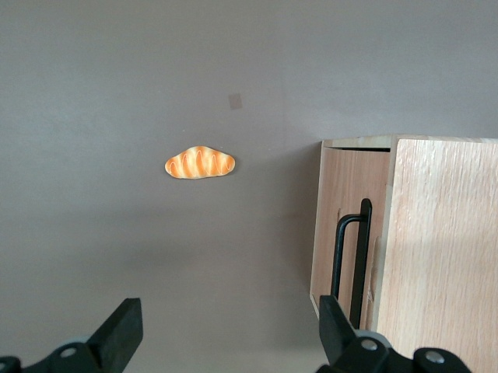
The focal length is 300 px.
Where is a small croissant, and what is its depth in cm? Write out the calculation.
Location: (199, 162)
Edges: (166, 162), (234, 162)
Span in pixels = 234 - 166 = 68 px
Actual span ~ 13.1 cm
Depth = focal length * actual span / span in pixels = 300 * 13.1 / 68 = 57.8 cm
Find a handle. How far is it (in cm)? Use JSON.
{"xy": [363, 217], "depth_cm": 35.7}
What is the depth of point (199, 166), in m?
0.576
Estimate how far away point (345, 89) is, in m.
0.590
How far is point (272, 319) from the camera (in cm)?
66.0
